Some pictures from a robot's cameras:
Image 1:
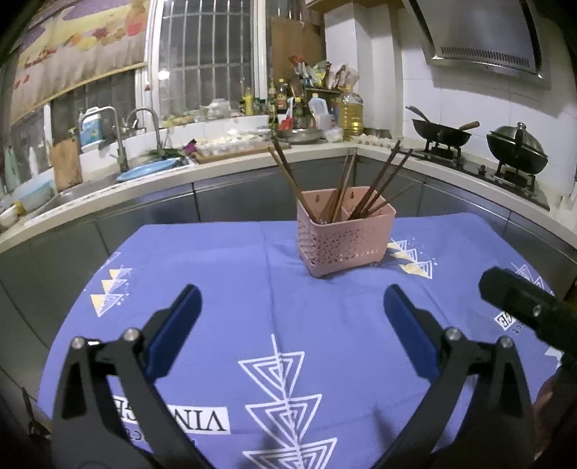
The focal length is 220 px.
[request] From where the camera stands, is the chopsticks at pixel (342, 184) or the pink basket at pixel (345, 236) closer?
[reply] The pink basket
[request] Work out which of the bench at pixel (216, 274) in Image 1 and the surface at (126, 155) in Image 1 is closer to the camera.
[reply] The bench at pixel (216, 274) in Image 1
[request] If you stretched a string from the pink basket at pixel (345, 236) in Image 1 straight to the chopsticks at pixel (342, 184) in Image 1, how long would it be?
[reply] 10.7 centimeters
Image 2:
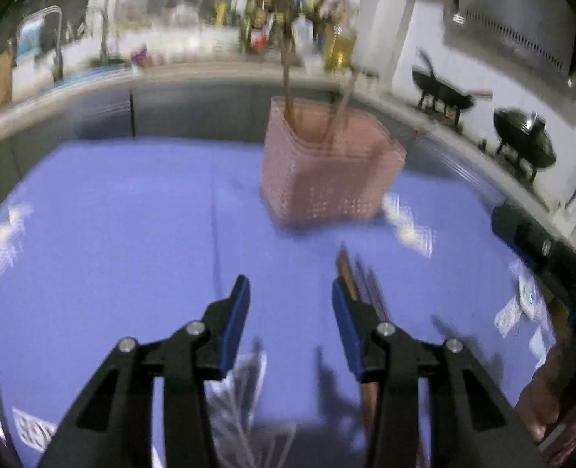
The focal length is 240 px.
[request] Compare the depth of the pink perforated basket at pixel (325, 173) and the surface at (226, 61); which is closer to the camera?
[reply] The pink perforated basket at pixel (325, 173)
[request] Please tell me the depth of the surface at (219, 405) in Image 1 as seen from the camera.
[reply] 18.1 centimeters
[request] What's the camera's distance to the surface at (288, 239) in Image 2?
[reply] 26.5 centimeters
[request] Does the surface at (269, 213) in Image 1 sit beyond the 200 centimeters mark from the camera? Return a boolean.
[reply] False
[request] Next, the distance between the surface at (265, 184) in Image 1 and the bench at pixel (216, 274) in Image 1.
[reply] 50.6 centimeters
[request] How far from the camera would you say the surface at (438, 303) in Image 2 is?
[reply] 24.5 centimeters
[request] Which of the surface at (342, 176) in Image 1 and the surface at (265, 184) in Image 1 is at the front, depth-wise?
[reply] The surface at (342, 176) in Image 1
